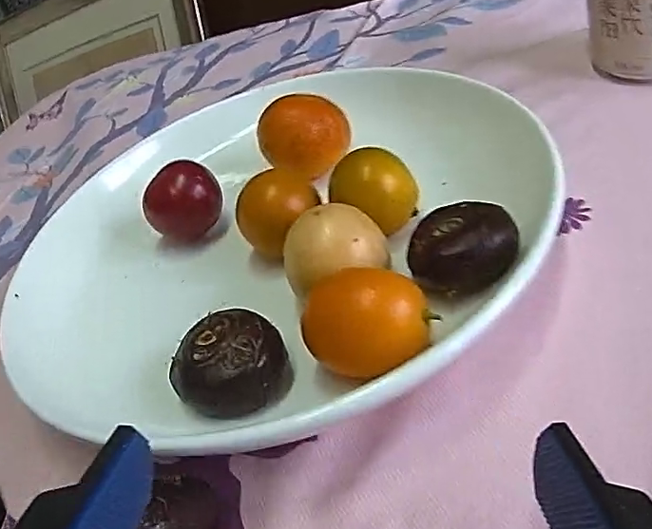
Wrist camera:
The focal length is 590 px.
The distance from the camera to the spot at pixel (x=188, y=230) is 27.3 centimetres.
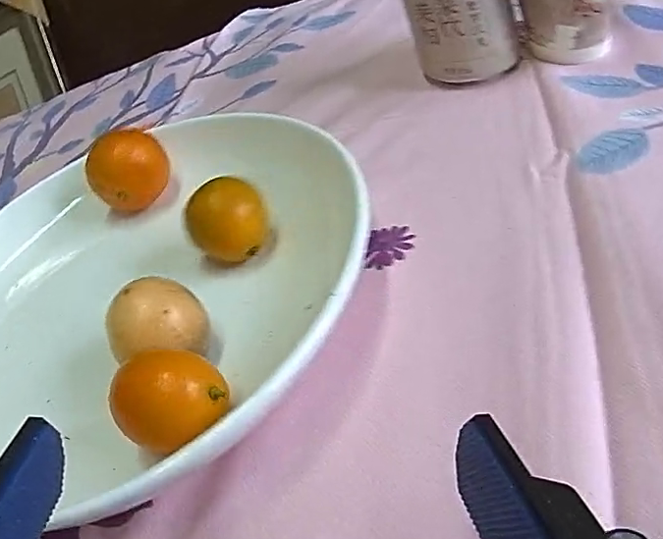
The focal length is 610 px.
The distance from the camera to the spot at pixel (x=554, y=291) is 20.9 centimetres.
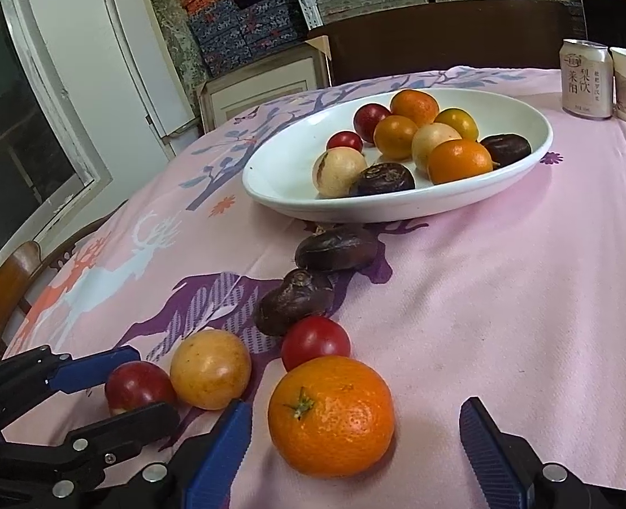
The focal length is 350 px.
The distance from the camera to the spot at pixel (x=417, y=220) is 21.5 centimetres.
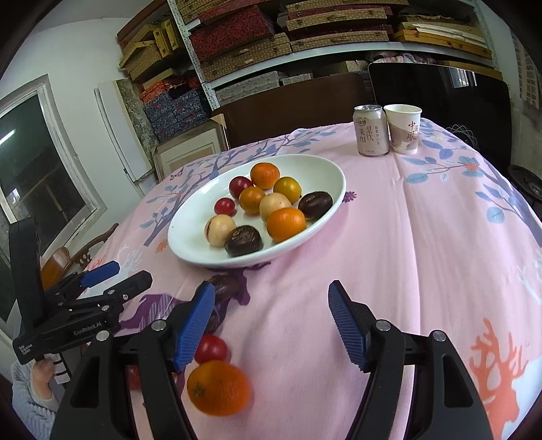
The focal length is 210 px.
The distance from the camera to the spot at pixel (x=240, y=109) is 106.1 centimetres.
